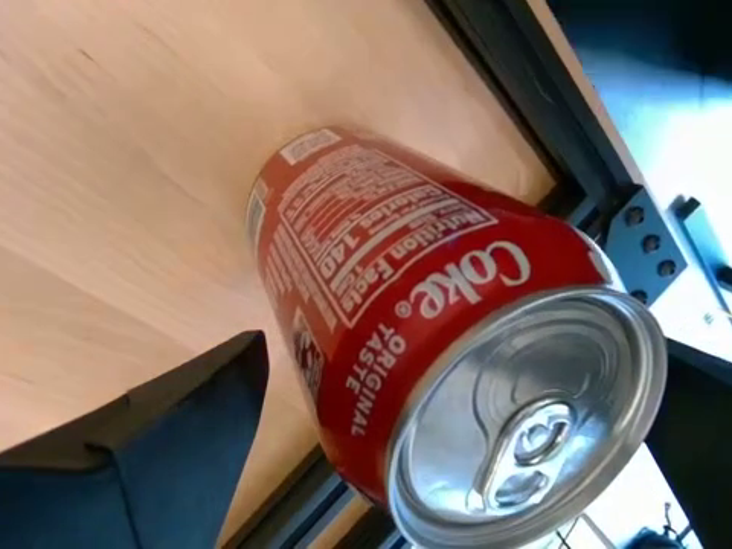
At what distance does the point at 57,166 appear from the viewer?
152 mm

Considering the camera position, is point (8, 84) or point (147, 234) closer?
point (8, 84)

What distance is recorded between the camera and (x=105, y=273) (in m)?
0.169

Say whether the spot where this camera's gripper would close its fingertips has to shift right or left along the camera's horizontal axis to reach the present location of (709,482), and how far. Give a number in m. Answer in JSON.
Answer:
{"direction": "right", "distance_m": 0.039}

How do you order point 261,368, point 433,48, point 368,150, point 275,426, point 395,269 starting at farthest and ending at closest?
point 275,426
point 433,48
point 368,150
point 261,368
point 395,269

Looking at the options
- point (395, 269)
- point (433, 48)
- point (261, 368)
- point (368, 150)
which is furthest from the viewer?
point (433, 48)

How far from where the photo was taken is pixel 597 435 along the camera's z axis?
9.1 cm

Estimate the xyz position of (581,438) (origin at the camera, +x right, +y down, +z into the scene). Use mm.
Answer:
(41, 31, 91)

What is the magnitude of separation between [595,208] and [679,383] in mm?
133

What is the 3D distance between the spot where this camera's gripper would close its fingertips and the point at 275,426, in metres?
0.131

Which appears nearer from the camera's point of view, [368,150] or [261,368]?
[261,368]

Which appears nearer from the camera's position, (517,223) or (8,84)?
(517,223)

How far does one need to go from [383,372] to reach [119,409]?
3.8 centimetres

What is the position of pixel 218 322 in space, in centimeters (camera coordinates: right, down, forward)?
(-5.5, 1.8, 18.9)

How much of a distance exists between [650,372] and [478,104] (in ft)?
0.428

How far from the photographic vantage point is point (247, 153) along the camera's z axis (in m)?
0.168

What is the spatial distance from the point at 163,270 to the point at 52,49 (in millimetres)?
72

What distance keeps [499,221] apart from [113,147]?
0.126 meters

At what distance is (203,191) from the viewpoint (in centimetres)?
16.8

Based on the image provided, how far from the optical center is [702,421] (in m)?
0.078

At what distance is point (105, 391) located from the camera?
186 millimetres

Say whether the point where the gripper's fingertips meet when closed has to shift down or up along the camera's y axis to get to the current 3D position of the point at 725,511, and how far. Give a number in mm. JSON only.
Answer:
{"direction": "down", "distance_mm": 19}

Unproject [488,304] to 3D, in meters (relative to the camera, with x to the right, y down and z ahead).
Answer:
(0.019, 0.004, 0.074)

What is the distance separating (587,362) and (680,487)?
0.092 feet

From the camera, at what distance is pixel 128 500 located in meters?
0.063

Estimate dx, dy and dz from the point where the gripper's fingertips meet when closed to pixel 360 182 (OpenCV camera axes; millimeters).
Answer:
(-19, -39, 2)

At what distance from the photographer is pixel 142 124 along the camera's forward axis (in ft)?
0.509
